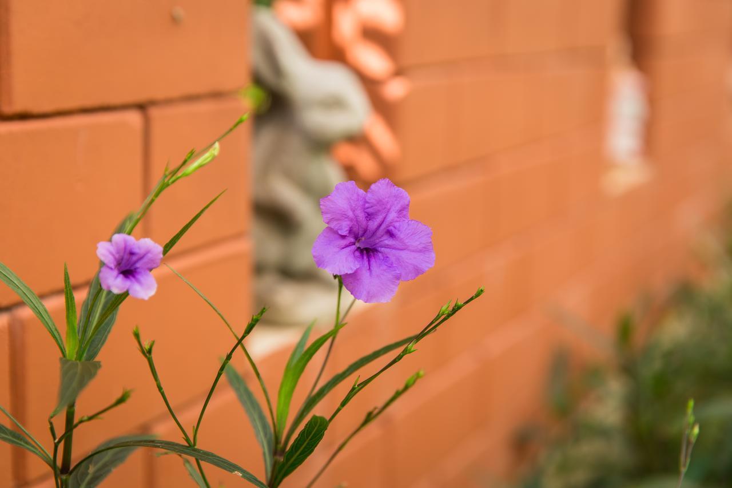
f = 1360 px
please estimate depth for the narrow pointed leaf near (185, 451) Answer: 488 mm
Is the brick near (125, 356) further back in the scene than the green stem near (164, 399)? Answer yes or no. Answer: Yes
Range to the weathered stone sculpture? Answer: 984 mm
What's the camera's distance to the green leaf near (98, 308)? Answer: 504 mm
Is pixel (54, 71) at less than 1600 mm from the camera? Answer yes or no. Answer: Yes
Which would the camera see as farther away: pixel (13, 164) or pixel (395, 202)? Answer: Pixel (13, 164)
